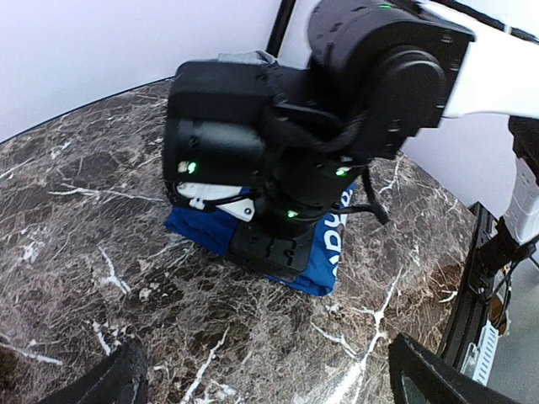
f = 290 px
Along the gripper's pointing direction, the blue cloth near (210,231) lies ahead of the fingertips by 22.9 centimeters.
To grasp the blue cloth near (210,231), the jaws have to slide left.
